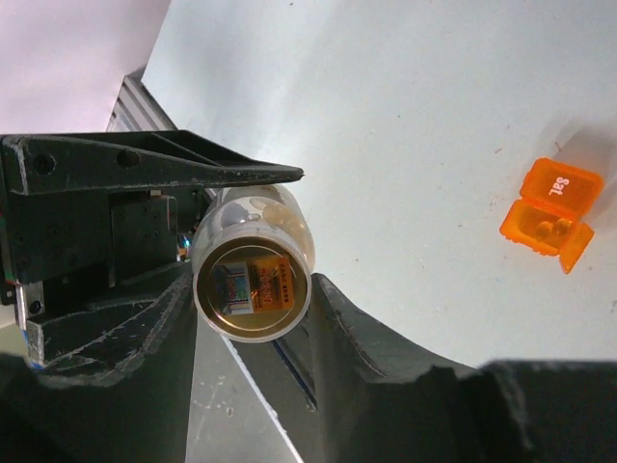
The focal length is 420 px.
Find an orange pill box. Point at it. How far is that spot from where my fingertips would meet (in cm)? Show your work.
Where the fingertips would meet: at (254, 281), depth ≈ 14.9 cm
Orange pill box: at (560, 190), depth ≈ 26.3 cm
Ahead = object depth − fingertip depth = 26.3 − 14.9 = 11.4 cm
Right of the fingertips ≈ 19.6 cm
Down from the fingertips ≈ -4.5 cm
Straight-line distance = √(ahead² + right² + down²) = √(11.4² + 19.6² + (-4.5)²) = 23.1 cm
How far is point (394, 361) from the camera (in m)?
0.071
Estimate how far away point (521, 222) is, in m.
0.278
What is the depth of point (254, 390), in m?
0.492
